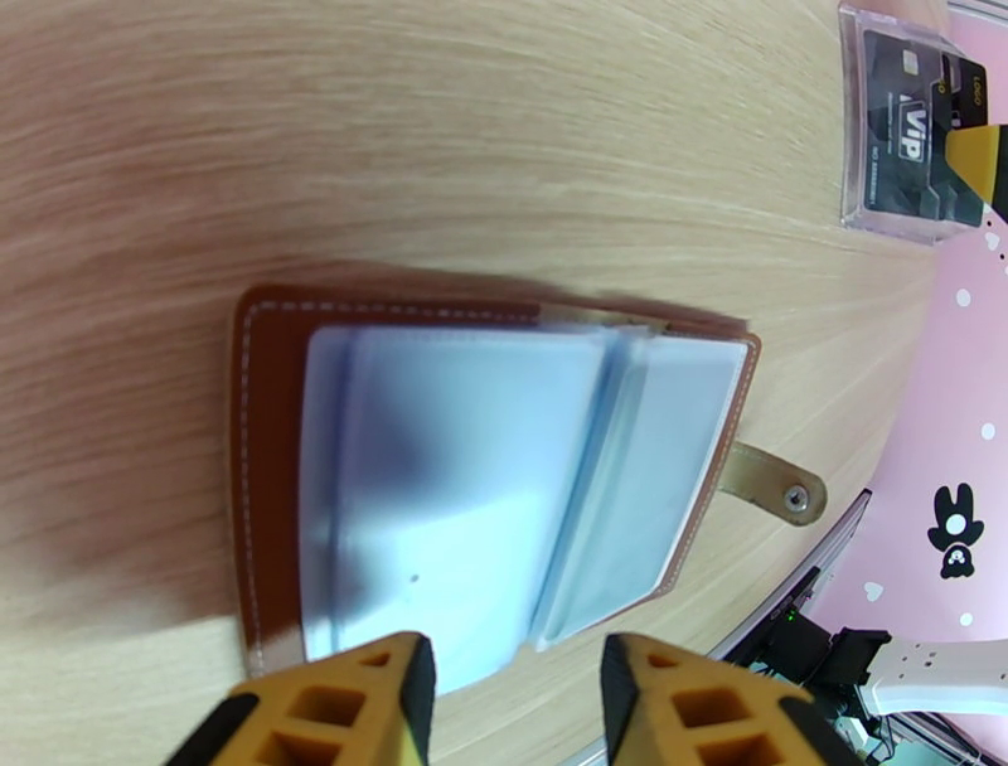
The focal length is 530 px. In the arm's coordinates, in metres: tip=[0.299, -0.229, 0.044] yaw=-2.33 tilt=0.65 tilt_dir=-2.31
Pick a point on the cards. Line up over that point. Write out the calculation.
Cards: at (909, 139)
Spot straight below the gripper: (448, 578)
Gap right in the image ~ 0.226 m
Gap up in the image ~ 0.115 m
Image right, in the arm's axes = (cos(yaw), sin(yaw)) = (cos(-2.33), sin(-2.33)) = (-0.688, -0.725)
Image up, in the arm's axes = (-sin(yaw), cos(yaw)) = (0.725, -0.688)
Move = gap right * image right + gap up * image up = 0.226 * (-0.688, -0.725) + 0.115 * (0.725, -0.688) = (-0.072, -0.243) m
Target = tip + move = (0.299, -0.229) + (-0.072, -0.243) = (0.227, -0.472) m
Length of the move = sqrt((-0.072)**2 + (-0.243)**2) = 0.253 m
Lined up before moving (within 0.02 m)? 0.253 >= 0.02, so no
